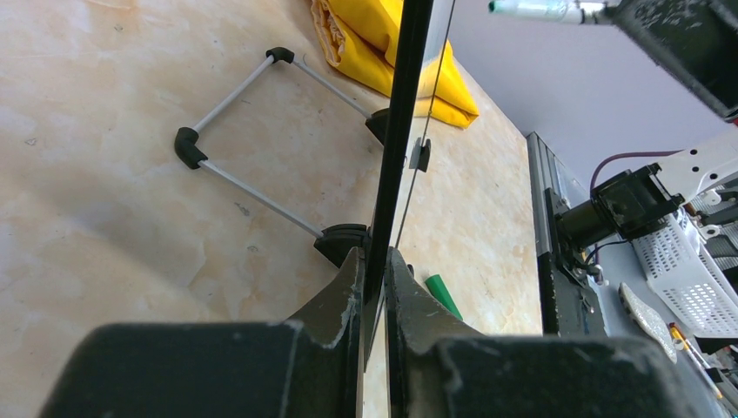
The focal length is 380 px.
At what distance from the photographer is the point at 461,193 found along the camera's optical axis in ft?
1.41

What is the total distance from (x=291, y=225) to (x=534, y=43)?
0.69 metres

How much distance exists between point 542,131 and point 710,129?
30.8 cm

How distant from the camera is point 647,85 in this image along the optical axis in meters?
0.72

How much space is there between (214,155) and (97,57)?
0.08 metres

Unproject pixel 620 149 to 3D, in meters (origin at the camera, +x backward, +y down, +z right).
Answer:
(-0.801, -0.129, 0.527)

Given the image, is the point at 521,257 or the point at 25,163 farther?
the point at 521,257

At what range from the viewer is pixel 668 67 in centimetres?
16.5

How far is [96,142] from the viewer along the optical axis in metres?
0.18

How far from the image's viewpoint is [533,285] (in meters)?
0.44

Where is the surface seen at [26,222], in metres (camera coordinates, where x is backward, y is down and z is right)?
(-0.151, 0.005, -0.142)

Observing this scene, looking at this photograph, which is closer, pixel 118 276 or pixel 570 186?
pixel 118 276

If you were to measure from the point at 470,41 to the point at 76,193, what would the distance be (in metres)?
0.75

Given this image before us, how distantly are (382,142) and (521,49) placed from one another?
530mm

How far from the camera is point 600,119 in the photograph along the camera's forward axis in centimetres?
77.6

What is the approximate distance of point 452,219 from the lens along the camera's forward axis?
0.39m

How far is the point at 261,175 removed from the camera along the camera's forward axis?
0.24 meters

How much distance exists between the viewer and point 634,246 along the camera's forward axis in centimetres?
89.6

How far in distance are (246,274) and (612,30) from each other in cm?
78.2

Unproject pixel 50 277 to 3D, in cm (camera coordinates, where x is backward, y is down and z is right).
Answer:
(-14.8, 2.7, -12.9)

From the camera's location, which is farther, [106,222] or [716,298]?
[716,298]

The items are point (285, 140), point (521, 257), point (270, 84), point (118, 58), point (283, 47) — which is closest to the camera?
point (118, 58)

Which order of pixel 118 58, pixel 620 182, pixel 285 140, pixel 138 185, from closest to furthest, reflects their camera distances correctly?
pixel 138 185 → pixel 118 58 → pixel 285 140 → pixel 620 182
